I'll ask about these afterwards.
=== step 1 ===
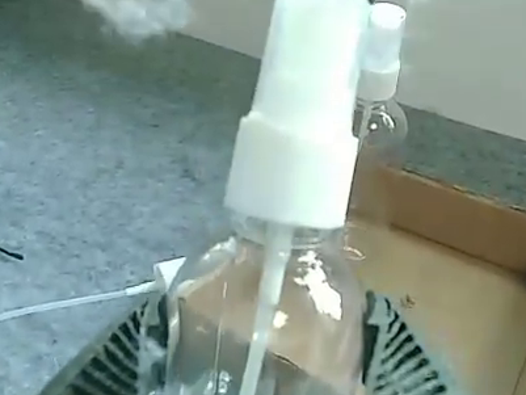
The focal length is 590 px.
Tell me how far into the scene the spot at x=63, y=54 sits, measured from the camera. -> Roughly 56.9 centimetres from the viewpoint.
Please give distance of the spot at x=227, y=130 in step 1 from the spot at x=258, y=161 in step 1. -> Somewhere around 36.4 centimetres.
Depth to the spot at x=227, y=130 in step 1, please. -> The depth is 46.2 centimetres.
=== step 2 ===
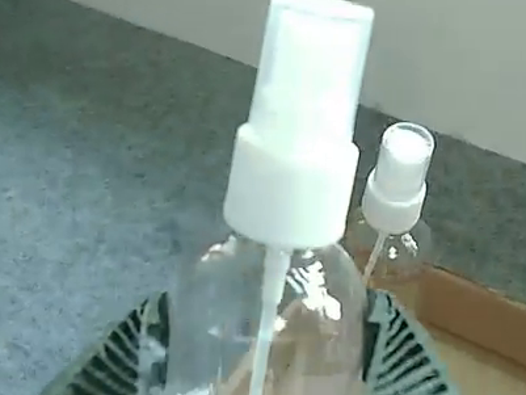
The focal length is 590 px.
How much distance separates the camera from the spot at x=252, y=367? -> Around 11.8 centimetres.
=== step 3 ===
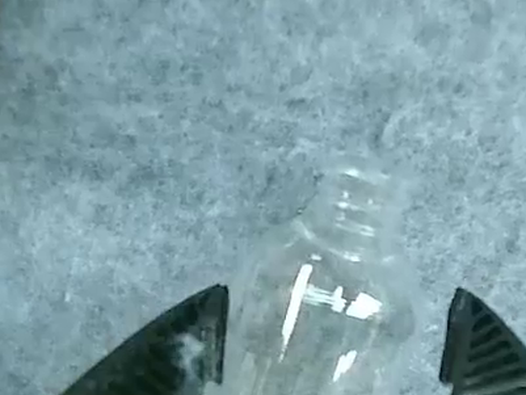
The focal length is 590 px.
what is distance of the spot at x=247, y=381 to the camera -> The camera is 14.8 centimetres from the spot at x=247, y=381.
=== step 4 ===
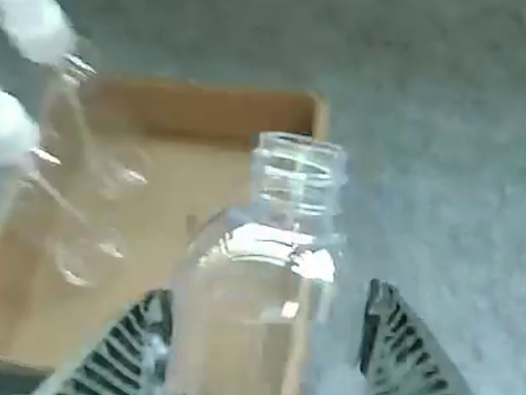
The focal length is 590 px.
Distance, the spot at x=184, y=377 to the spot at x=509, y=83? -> I'd say 31.0 centimetres.
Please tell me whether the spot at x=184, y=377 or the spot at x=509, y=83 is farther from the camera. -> Probably the spot at x=509, y=83.
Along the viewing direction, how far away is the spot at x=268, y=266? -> Approximately 10.9 centimetres.
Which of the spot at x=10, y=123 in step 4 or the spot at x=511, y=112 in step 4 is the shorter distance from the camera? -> The spot at x=10, y=123 in step 4 is in front.
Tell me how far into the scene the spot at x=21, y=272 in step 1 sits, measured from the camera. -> Estimated at 33.2 centimetres.
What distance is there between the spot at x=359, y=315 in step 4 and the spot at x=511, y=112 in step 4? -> I'd say 27.3 centimetres.
